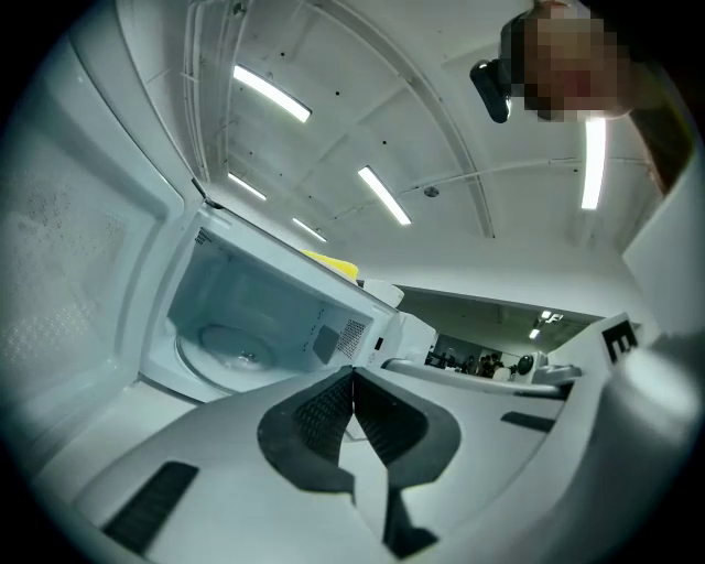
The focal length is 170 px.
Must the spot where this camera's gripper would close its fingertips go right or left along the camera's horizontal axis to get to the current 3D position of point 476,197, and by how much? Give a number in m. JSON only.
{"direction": "right", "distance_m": 1.883}

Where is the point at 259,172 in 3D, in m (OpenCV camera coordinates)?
(-2.482, -2.957, 3.578)

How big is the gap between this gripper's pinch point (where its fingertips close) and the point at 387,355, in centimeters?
18.6

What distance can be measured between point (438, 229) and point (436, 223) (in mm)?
168

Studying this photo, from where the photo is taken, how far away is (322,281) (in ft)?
0.71

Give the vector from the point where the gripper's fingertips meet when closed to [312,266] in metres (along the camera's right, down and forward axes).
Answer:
(-0.061, -0.076, 0.100)

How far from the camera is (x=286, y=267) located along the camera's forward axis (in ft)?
0.64

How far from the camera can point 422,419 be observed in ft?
0.17

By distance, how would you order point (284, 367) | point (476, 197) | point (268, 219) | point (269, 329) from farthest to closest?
point (268, 219)
point (476, 197)
point (269, 329)
point (284, 367)

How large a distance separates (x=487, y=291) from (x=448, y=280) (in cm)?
69.5

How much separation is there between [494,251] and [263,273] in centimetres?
334.3

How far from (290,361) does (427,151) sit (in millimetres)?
2855

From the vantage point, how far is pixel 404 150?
2038 mm

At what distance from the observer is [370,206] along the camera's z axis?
3.31m

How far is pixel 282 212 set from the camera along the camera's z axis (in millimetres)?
4597

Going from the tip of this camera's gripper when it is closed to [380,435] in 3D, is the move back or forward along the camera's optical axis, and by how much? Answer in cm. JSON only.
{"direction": "back", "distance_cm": 3.8}

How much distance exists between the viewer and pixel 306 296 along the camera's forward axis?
1.507 ft

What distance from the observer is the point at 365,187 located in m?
3.02

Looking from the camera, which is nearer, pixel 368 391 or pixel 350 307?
pixel 368 391

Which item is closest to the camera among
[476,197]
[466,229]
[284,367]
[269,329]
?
[284,367]

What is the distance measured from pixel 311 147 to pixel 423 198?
2288 mm

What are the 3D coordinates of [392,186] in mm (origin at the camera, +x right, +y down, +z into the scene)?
(724, -1769, 2732)

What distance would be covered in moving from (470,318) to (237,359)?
521.3 centimetres

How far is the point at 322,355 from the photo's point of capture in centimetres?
35.0

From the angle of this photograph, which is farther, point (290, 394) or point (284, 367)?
point (284, 367)

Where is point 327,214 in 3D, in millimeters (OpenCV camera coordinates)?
(-689, -1892, 4297)

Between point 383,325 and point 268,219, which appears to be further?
point 268,219
